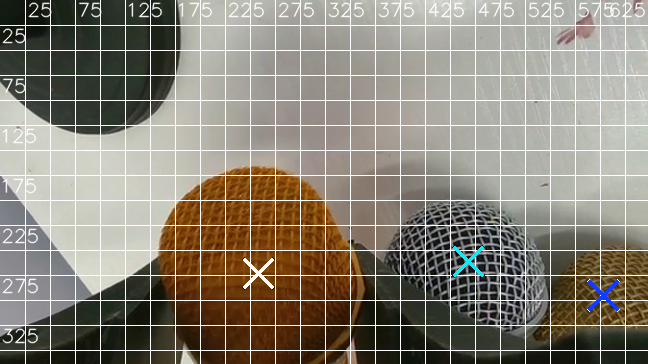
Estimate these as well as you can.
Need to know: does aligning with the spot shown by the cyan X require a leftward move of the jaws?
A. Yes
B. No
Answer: B. No
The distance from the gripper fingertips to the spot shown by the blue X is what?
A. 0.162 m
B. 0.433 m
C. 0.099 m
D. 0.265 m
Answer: C. 0.099 m
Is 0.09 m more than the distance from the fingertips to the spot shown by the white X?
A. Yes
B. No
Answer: A. Yes
